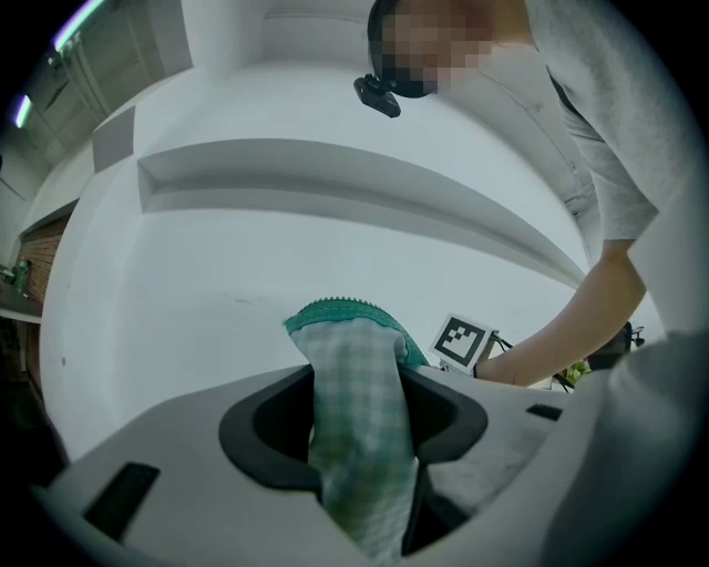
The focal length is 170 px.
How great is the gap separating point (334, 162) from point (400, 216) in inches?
11.78

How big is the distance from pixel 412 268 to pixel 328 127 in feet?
1.78

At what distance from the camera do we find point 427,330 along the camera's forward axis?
49.4 cm

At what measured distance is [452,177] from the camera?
1.589 ft

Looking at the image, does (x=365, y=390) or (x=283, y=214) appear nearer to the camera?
(x=365, y=390)

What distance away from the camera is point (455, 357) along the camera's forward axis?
181mm

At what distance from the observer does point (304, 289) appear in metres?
0.45

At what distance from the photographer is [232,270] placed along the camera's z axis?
1.358 feet

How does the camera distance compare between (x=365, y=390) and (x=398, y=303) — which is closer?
(x=365, y=390)

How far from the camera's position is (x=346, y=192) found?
0.56 meters

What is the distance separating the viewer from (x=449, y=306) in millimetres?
536

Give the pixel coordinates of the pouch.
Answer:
(357, 410)

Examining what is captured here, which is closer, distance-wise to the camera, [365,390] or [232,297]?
[365,390]

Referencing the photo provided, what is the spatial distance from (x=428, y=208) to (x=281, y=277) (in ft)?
2.03

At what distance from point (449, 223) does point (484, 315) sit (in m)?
0.41

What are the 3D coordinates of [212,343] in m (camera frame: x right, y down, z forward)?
(-0.381, 0.166, 0.353)

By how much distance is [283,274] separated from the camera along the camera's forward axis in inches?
17.49

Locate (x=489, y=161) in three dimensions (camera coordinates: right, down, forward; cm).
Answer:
(72.9, -65.9, 64.3)
